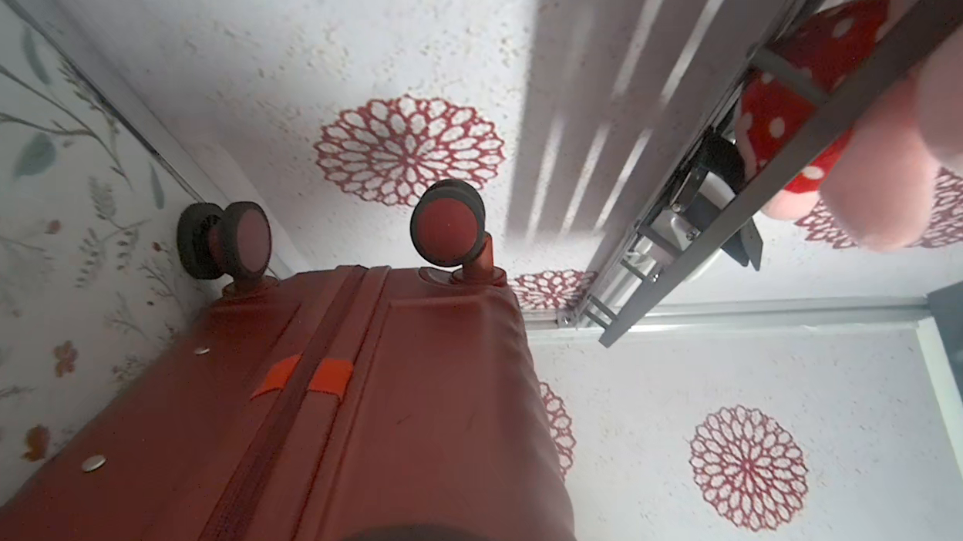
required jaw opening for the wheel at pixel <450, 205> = 49 millimeters
